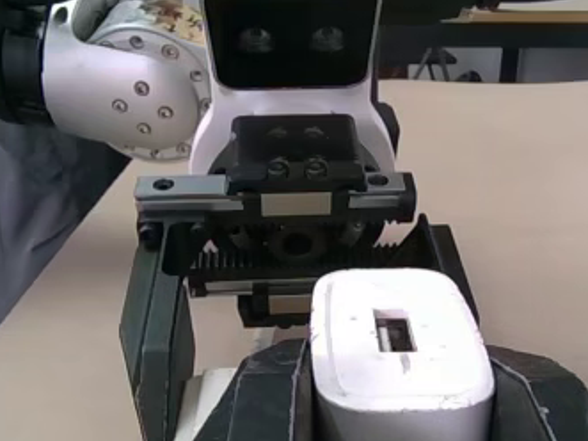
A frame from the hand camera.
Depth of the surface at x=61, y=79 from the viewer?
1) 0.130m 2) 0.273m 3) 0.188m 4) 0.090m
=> 2)
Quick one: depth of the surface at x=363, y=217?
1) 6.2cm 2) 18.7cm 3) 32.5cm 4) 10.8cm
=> 2)
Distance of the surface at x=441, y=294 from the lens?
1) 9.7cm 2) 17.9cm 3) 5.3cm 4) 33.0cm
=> 1)
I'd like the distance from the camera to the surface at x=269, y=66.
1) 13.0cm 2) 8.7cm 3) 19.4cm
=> 3)
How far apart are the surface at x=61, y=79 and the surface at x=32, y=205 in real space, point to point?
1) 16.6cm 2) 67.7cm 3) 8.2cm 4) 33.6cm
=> 2)
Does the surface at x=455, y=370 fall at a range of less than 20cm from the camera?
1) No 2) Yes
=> 2)
